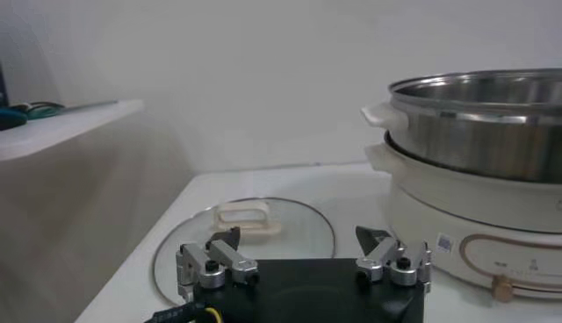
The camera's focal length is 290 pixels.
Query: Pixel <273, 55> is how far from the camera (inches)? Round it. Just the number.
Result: 26
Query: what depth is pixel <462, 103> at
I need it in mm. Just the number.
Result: 277
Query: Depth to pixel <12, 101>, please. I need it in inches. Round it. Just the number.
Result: 28
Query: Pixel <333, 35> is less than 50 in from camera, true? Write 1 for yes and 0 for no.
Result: 1
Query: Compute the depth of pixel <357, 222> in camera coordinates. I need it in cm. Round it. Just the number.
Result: 49
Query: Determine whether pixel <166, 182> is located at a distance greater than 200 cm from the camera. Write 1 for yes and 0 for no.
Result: 0
